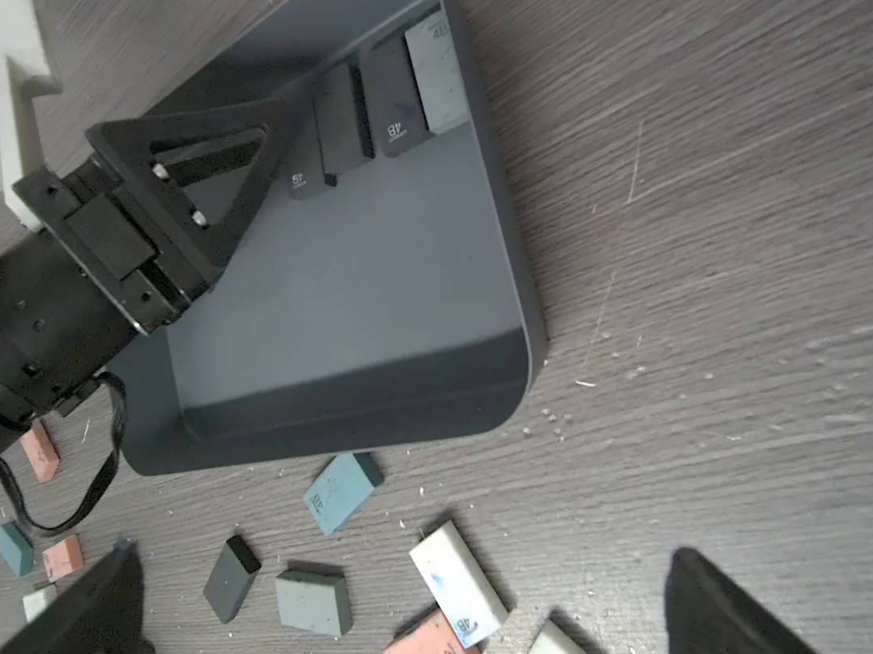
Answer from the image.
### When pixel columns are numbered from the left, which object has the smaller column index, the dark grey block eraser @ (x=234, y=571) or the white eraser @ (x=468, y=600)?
the dark grey block eraser

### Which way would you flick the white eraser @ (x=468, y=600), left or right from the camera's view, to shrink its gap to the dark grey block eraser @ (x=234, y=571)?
left

